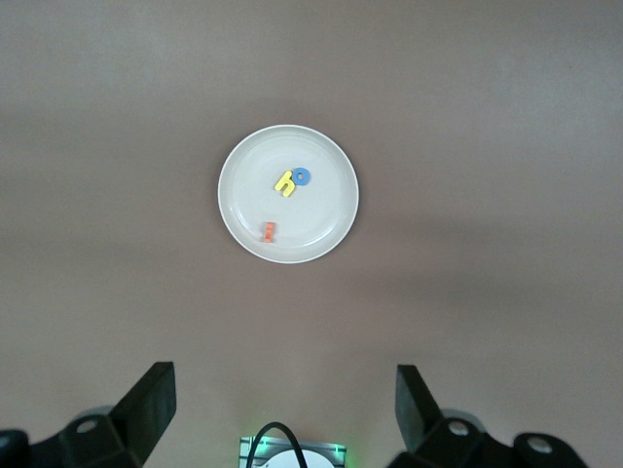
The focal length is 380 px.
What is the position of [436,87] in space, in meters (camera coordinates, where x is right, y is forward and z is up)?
(0.168, 0.514, 0.203)

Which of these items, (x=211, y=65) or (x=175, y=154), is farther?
(x=175, y=154)

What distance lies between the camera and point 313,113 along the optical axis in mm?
524

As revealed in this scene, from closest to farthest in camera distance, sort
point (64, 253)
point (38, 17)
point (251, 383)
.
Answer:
point (38, 17), point (64, 253), point (251, 383)

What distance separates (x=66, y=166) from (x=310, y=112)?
36.2 centimetres

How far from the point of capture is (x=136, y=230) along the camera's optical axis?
0.572m

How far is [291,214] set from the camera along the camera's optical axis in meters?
0.561

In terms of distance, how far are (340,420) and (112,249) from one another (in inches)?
19.02

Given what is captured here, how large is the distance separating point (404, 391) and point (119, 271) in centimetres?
57.0

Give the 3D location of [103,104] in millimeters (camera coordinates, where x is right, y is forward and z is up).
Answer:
(-293, 520, 182)

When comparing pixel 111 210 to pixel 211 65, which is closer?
pixel 211 65

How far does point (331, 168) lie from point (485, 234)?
0.258 m

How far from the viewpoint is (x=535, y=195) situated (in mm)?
557

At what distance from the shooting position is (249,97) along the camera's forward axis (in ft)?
1.701

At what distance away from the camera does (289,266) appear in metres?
0.589

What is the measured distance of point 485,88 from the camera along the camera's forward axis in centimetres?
51.4

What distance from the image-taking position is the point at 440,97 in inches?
20.39

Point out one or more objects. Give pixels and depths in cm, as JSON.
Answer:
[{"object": "beige plate", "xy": [321, 219], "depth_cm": 56.2}]
